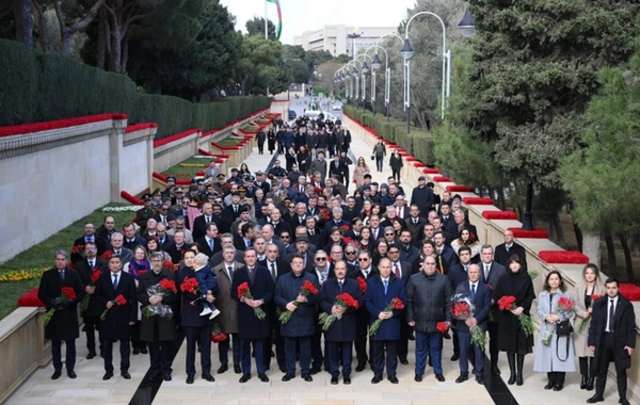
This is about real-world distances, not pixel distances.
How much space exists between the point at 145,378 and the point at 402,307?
3161 mm

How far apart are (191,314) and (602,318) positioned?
4.65 metres

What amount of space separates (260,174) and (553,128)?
6949mm

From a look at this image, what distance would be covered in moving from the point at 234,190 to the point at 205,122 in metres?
32.1

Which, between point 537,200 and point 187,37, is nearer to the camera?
point 537,200

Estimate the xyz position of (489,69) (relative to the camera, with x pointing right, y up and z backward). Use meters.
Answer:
(3.44, 2.70, -20.61)

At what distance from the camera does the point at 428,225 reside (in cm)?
1515

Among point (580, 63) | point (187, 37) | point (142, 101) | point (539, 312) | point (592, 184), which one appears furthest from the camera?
point (187, 37)

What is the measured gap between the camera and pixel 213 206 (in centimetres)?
1808

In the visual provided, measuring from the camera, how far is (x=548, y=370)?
11.4 m

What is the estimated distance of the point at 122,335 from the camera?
39.3ft

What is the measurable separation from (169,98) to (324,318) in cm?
3005

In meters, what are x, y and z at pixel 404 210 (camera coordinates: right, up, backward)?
(1.55, -0.15, -18.50)

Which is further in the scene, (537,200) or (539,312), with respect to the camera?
(537,200)

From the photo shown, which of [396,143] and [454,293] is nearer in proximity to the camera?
[454,293]

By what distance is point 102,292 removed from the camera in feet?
39.8

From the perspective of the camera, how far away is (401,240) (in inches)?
560

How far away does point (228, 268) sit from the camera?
1234 cm

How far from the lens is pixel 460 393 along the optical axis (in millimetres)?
11469

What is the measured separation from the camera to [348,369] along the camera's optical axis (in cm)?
1202

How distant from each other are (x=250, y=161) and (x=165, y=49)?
7345mm

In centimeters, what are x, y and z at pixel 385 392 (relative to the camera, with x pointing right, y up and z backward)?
(75, -217, -1155)

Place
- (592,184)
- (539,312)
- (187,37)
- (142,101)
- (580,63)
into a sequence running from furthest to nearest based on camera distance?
(187,37)
(142,101)
(580,63)
(592,184)
(539,312)
